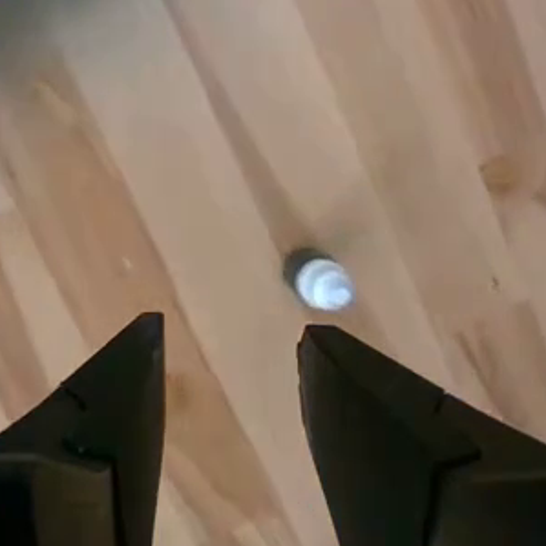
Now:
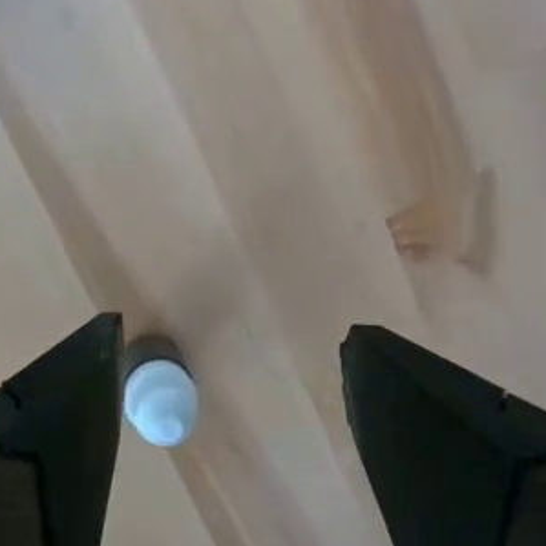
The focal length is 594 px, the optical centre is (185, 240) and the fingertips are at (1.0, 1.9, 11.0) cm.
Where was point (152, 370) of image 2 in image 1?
[318, 264]
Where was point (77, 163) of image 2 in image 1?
[257, 127]
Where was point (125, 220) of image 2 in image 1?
[290, 167]
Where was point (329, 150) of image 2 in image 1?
[438, 115]
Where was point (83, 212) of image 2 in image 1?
[261, 161]
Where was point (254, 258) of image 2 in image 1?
[381, 193]
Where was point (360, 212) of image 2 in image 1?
[460, 161]
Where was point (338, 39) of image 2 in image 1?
[446, 32]
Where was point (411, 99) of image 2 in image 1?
[501, 76]
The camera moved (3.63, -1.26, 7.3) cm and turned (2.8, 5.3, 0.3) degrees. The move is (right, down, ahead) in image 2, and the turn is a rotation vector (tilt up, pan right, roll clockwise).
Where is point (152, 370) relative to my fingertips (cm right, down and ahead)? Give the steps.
Same point in image 1: (318, 264)
Lens distortion: small
Without the rotation = (318, 264) rotated by (-2.8, -5.3, -0.3) degrees = (262, 292)
Disparity in x = 262 - 152 = 110 px
Pixels from centre = 262 - 185 = 77 px
Depth = (focal length * move right - pixels from centre * move ahead) / disparity = (594 * 3.63 - 77 * 7.3) / 110 = (2156.22 - 562.1) / 110 = 1594.12 / 110 = 14.5 cm
Right of the camera = (x - centre x) * depth / focal length = (152 - 185) * 14.5 / 594 = -0.8 cm
Down from the camera = (y - centre y) * depth / focal length = (370 - 240) * 14.5 / 594 = 3.2 cm
Offset = (right, down, depth) - fingertips = (-0.8, 3.2, 14.5) - (1.0, 1.9, 11.0) = (-1.8, 1.3, 3.5) cm
Between the fingers? no
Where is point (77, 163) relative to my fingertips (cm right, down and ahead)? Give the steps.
Same point in image 1: (257, 127)
Lens distortion: small
Without the rotation = (257, 127) rotated by (-2.8, -5.3, -0.3) degrees = (201, 157)
Disparity in x = 201 - 77 = 124 px
Pixels from centre = 201 - 185 = 16 px
Depth = (focal length * move right - pixels from centre * move ahead) / disparity = (594 * 3.63 - 16 * 7.3) / 124 = (2156.22 - 116.8) / 124 = 2039.42 / 124 = 16.4 cm
Right of the camera = (x - centre x) * depth / focal length = (77 - 185) * 16.4 / 594 = -3.0 cm
Down from the camera = (y - centre y) * depth / focal length = (163 - 240) * 16.4 / 594 = -2.1 cm
Offset = (right, down, depth) - fingertips = (-3.0, -2.1, 16.4) - (1.0, 1.9, 11.0) = (-4.0, -4.0, 5.4) cm
Between the fingers? no
